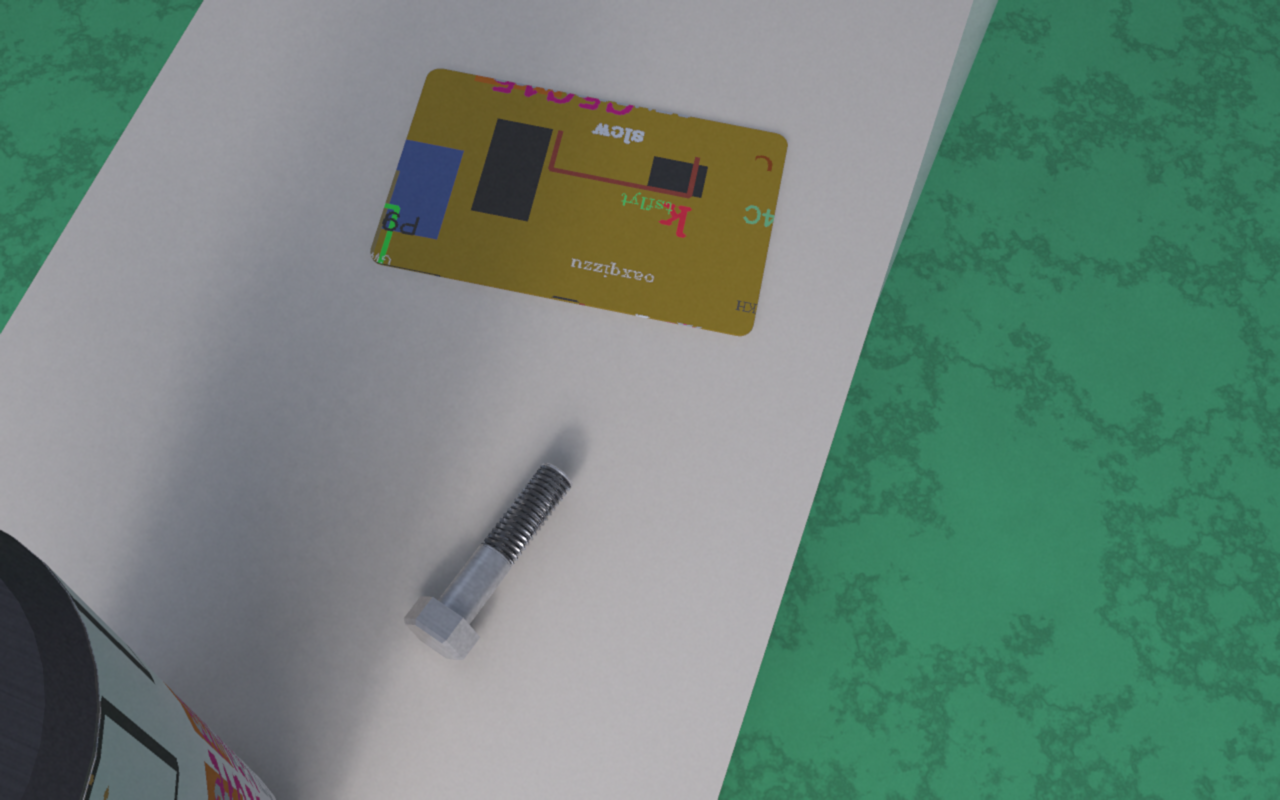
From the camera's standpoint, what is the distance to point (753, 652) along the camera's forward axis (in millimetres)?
292

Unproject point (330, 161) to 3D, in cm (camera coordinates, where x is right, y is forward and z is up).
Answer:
(-7.0, 33.6, 5.4)

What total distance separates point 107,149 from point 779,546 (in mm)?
868

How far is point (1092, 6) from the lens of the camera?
1.14 meters

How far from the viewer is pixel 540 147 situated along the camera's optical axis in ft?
1.11

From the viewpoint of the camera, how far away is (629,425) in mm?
312

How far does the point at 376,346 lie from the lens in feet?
1.04

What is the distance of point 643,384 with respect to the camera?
1.036 feet

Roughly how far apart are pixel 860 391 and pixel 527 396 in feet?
2.29

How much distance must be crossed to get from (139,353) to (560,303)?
0.295 feet

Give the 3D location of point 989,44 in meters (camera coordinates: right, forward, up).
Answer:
(0.264, 1.117, 0.269)

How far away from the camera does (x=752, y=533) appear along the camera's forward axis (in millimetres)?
303

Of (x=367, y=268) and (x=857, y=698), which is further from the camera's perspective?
(x=857, y=698)

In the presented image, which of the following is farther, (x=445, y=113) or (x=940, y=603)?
(x=940, y=603)

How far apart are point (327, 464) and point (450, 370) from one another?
3.3 centimetres

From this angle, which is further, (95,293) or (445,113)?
(445,113)

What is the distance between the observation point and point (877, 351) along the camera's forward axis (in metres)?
1.00

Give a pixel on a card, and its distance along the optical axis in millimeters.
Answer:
(584, 201), 333 millimeters
